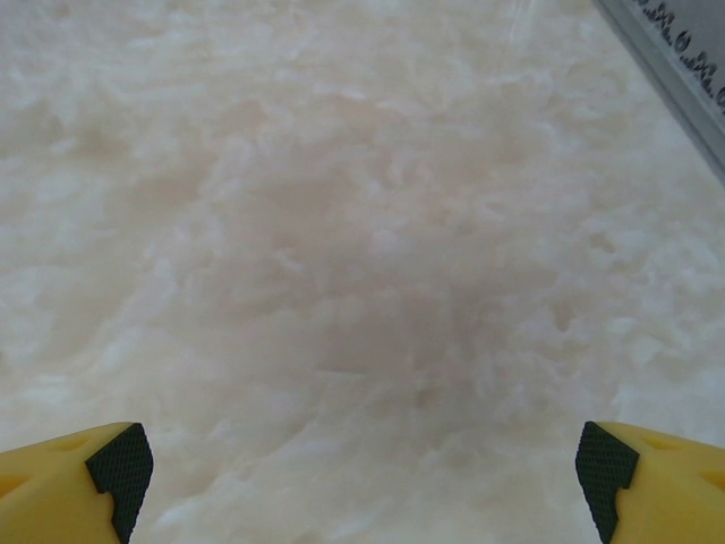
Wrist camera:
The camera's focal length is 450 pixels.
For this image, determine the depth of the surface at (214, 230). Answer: 235 mm
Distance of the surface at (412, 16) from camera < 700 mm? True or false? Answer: True
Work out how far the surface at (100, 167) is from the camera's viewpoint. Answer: 255 mm
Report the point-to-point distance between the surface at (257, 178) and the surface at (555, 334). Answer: 175 mm
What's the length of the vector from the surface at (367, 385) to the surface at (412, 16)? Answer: 257 mm
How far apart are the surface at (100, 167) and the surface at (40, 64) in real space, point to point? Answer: 108 mm
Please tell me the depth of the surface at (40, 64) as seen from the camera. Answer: 294 mm
